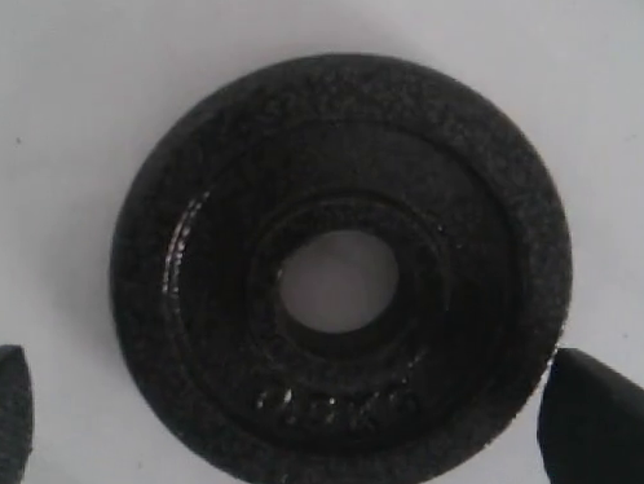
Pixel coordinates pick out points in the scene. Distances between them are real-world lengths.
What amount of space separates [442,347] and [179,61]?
0.076 metres

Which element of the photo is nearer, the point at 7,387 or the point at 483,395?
the point at 7,387

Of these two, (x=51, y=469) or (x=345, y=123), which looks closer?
(x=345, y=123)

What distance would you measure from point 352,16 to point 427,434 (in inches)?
3.29

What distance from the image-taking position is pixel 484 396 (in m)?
0.129

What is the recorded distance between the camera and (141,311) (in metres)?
0.119

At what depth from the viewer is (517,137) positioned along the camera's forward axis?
11.7cm

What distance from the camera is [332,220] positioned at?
4.70 inches

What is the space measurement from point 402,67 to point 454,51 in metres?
0.019

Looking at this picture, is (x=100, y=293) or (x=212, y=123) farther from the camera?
(x=100, y=293)

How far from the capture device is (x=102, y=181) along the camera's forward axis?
0.126m

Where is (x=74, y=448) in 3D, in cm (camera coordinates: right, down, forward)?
(-5.4, 4.5, 14.0)

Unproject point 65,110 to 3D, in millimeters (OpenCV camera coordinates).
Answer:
(-50, -26, 122)

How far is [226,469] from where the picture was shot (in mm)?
129

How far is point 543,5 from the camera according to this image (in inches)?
4.92

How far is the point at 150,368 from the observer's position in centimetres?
12.2
